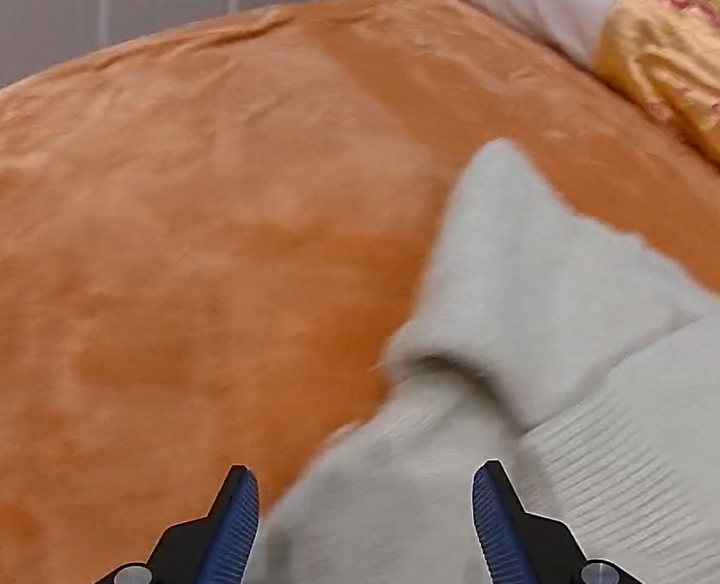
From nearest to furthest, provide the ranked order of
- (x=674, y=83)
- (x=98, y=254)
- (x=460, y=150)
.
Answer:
1. (x=98, y=254)
2. (x=460, y=150)
3. (x=674, y=83)

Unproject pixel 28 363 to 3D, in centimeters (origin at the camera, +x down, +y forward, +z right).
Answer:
(2.3, 16.5, -12.4)

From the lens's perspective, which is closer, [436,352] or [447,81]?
[436,352]

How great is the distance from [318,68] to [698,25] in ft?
1.950

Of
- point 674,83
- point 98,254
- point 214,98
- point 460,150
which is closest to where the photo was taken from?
point 98,254

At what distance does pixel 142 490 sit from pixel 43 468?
1.42 inches

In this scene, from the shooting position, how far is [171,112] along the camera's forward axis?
296mm

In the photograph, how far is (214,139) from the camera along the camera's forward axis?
0.287m

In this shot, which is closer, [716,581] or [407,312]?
[716,581]

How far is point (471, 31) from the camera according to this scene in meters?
0.622

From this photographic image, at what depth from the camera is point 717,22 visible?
568 mm

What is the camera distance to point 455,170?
13.39 inches

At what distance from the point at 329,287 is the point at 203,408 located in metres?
0.083

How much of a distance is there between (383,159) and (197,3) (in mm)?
1017

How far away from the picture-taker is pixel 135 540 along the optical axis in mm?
137

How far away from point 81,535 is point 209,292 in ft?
0.365

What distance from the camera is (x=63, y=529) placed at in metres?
0.131

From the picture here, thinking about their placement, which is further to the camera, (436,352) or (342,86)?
(342,86)

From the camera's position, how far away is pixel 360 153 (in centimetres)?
31.7

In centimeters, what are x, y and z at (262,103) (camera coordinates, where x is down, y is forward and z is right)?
(-12.8, 33.0, -6.5)

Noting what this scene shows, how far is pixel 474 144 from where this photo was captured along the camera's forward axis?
377 mm

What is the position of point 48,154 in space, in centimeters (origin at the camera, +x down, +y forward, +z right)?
(-7.9, 24.3, -17.0)

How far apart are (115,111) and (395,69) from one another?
25.2 centimetres
